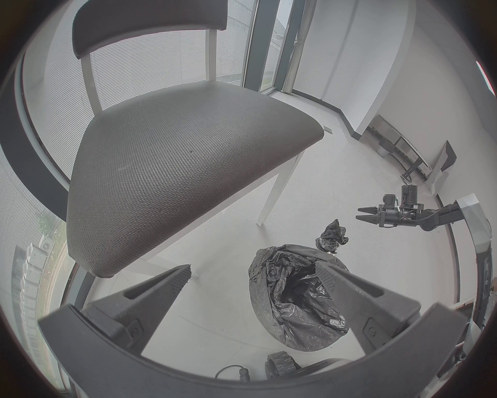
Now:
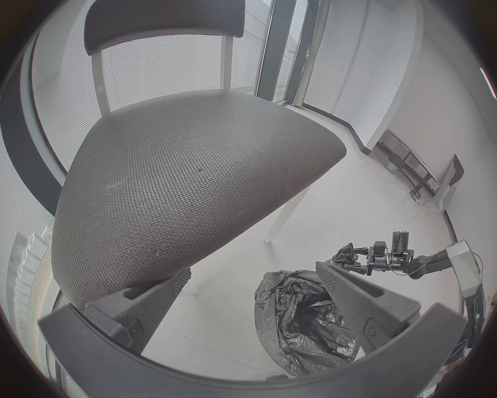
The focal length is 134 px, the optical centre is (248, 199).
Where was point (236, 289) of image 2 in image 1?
[233, 270]
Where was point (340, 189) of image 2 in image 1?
[329, 172]
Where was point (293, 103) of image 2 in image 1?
[282, 90]
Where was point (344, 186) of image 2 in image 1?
[334, 170]
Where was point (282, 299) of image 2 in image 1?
[272, 271]
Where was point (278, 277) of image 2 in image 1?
[268, 251]
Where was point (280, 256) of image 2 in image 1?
[272, 237]
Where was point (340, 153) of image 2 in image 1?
[316, 134]
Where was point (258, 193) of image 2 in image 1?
[237, 166]
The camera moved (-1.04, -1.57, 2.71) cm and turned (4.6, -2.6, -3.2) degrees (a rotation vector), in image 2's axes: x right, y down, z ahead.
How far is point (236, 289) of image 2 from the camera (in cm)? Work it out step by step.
Match in image 1: (233, 270)
Lens distortion: too large to triangulate
Depth ≈ 40.0 cm
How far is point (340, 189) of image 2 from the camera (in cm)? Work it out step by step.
Match in image 1: (329, 172)
Lens distortion: too large to triangulate
Depth ≈ 80.8 cm
